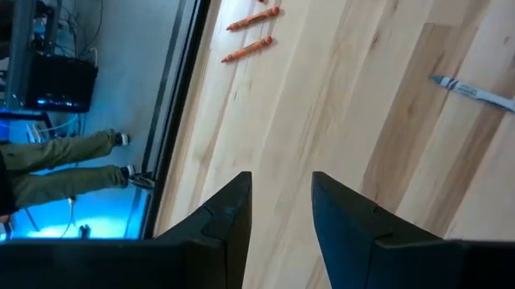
The orange crayon located at (263,42) - up or down from the tool axis in the wrist image?
=> up
fingertips to the orange crayon located at (263,42), forward component along the gripper's axis only, in centimeters?
=> 30.4 centimetres
